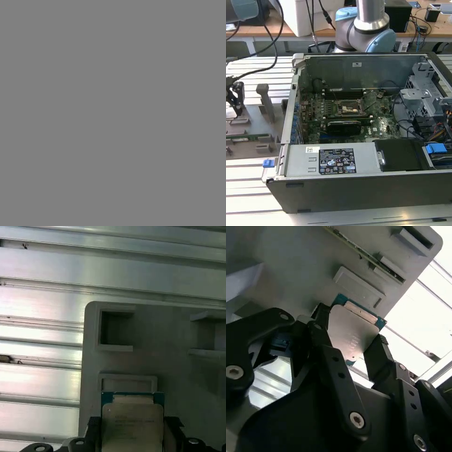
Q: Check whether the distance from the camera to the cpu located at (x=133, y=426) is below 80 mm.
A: nope
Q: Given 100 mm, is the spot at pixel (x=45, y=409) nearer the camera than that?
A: nope
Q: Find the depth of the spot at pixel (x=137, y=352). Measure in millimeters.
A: 219 mm
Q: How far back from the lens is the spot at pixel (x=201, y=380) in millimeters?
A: 220 mm
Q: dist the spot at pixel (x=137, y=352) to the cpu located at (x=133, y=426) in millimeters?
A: 85 mm
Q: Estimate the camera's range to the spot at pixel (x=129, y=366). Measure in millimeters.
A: 219 mm
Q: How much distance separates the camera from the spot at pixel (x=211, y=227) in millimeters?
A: 227 mm
